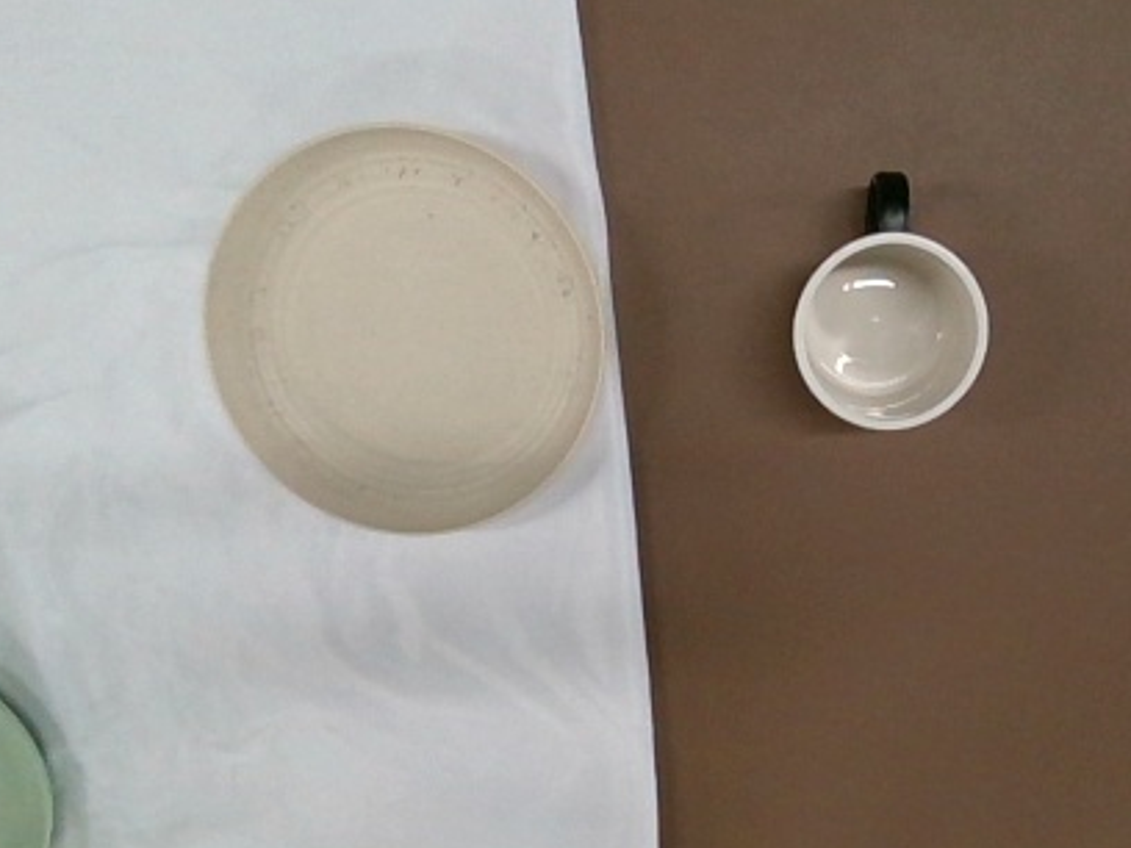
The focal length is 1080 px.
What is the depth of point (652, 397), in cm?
61.7
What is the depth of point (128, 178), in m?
0.601
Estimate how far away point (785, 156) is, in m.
0.583
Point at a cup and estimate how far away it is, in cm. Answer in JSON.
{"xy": [891, 314], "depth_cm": 59.0}
